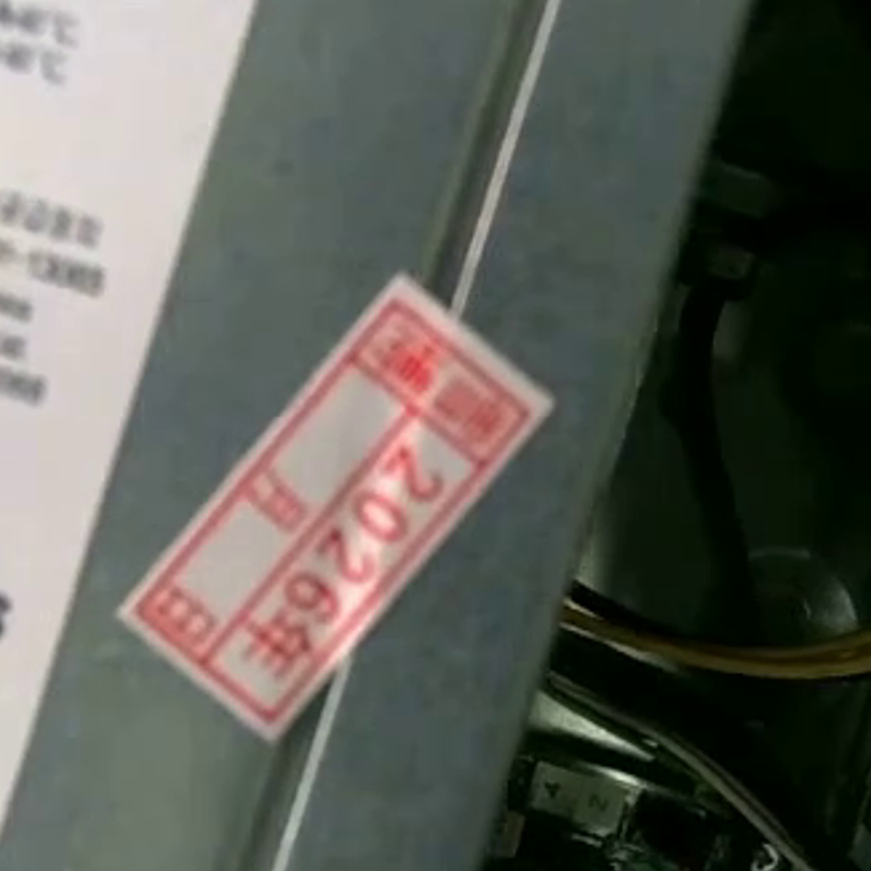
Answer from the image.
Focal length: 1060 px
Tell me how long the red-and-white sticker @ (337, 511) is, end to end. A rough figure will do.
15mm

